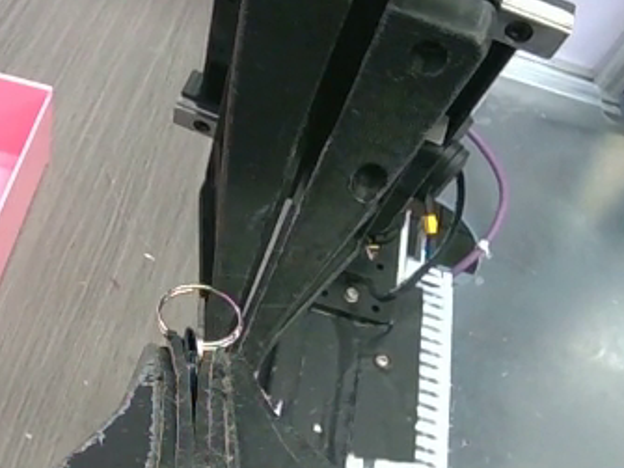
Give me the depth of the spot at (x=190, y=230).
552 mm.
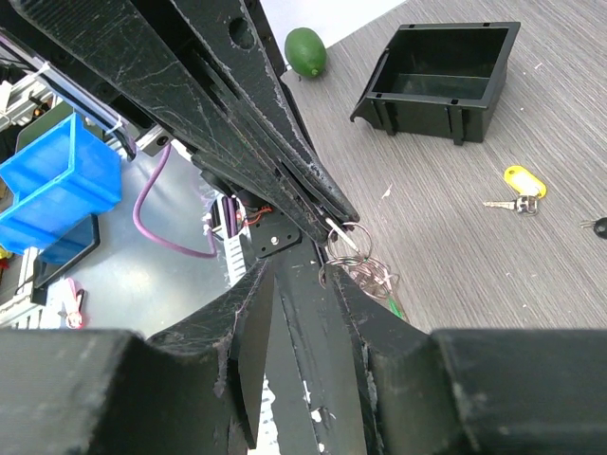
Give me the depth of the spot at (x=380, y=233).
453 mm.
